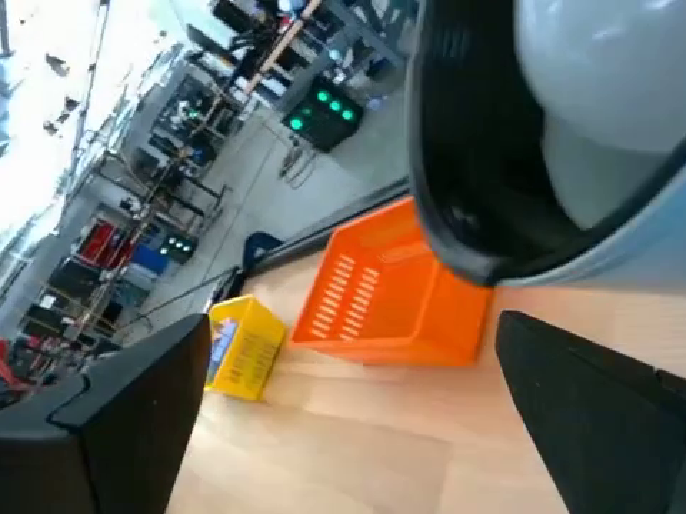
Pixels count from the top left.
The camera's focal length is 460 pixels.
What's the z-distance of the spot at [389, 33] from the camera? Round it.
11 ft
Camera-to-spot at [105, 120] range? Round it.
14 ft
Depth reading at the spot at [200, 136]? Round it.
15 ft
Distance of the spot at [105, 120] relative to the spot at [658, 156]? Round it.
16 ft
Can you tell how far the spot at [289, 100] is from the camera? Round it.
12 ft
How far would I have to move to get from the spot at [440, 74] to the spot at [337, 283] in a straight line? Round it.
1 ft
